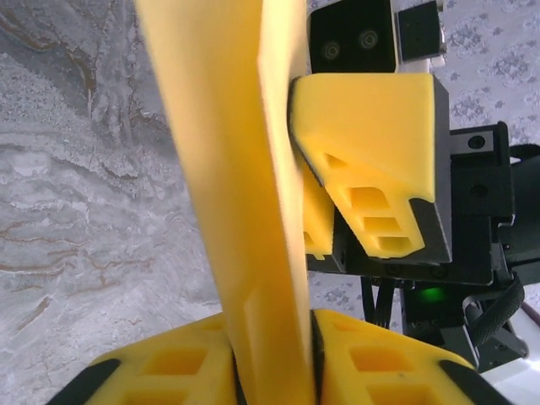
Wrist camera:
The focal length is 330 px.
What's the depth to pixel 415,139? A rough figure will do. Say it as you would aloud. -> Eight centimetres
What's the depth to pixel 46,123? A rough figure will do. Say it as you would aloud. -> Twenty-two centimetres
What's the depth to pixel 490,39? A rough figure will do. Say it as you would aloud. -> Fifty-three centimetres
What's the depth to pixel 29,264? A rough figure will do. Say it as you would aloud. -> Twenty centimetres
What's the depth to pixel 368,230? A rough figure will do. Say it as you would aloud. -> Ten centimetres
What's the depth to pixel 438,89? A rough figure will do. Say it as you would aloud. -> Eight centimetres
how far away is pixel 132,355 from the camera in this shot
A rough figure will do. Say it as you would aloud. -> Seven centimetres
